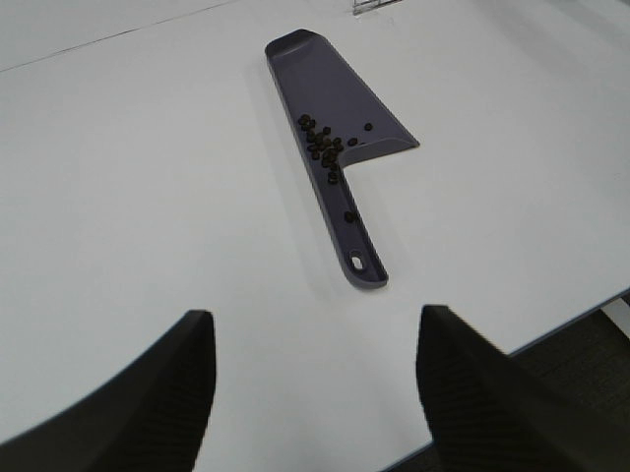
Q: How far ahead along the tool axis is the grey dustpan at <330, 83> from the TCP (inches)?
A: 17.3 in
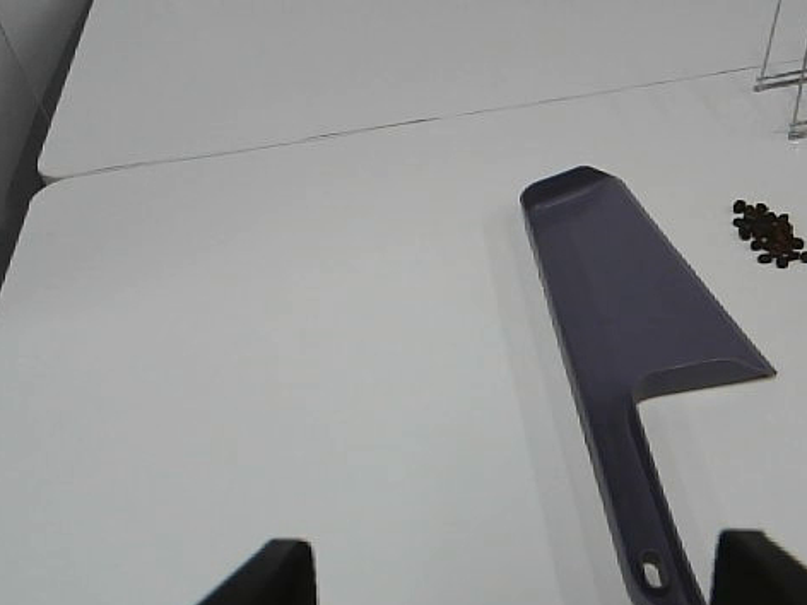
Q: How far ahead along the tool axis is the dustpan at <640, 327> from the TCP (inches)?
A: 14.6 in
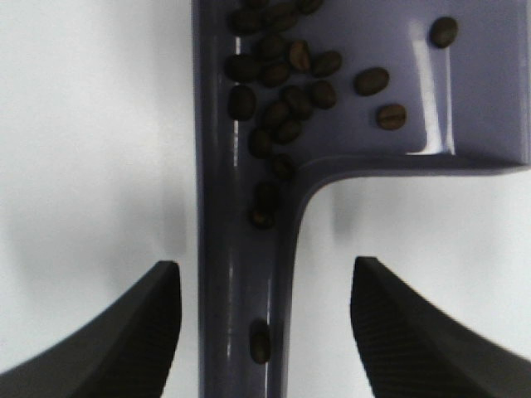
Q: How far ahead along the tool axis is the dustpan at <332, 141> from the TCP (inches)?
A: 1.4 in
